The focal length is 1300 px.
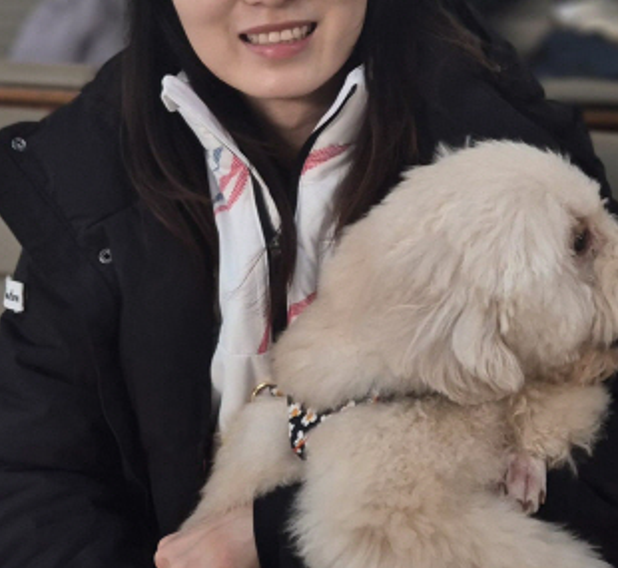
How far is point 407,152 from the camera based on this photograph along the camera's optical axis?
5.23ft

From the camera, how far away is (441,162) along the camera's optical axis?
1476 mm

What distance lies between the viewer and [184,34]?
1.68m

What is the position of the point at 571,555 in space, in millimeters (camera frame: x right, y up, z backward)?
(265, -273, -1321)

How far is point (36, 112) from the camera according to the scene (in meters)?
2.17

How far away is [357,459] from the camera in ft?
4.38

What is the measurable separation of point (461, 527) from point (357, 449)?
131 mm

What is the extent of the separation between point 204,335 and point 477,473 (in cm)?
37

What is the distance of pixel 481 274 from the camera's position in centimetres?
136

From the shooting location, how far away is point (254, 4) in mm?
1526

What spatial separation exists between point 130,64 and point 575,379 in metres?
0.68

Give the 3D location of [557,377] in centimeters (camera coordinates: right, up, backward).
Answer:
(28, -10, -145)

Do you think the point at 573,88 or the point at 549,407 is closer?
the point at 549,407

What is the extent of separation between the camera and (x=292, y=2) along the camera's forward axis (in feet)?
5.04

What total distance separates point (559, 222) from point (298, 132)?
16.5 inches

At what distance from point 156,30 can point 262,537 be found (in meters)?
0.68

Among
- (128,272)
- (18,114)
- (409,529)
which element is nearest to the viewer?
(409,529)

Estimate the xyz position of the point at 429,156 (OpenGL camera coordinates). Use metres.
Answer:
(0.15, 0.16, -1.60)

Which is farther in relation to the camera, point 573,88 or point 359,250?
point 573,88

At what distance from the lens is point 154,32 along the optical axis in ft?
5.45

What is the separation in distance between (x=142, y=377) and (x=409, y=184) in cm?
38

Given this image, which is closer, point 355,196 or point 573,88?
point 355,196

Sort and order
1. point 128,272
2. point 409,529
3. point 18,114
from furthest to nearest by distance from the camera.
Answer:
point 18,114 → point 128,272 → point 409,529
